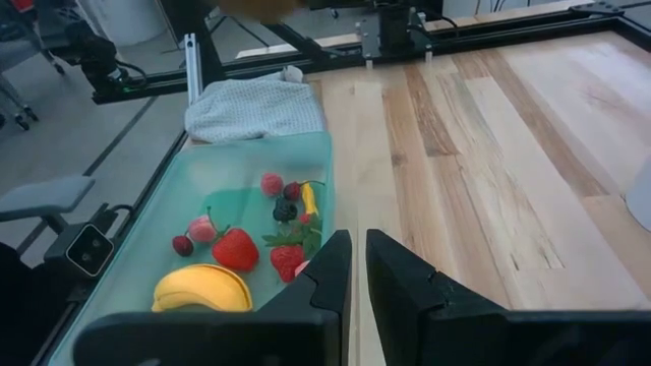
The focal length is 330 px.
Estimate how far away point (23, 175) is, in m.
2.198
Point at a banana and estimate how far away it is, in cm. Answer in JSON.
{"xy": [204, 285], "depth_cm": 29.1}
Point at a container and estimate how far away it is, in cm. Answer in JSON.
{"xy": [214, 174], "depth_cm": 41.6}
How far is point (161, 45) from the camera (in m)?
3.495
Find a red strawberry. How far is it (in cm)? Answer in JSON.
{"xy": [236, 254], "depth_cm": 31.8}
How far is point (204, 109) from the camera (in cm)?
54.1
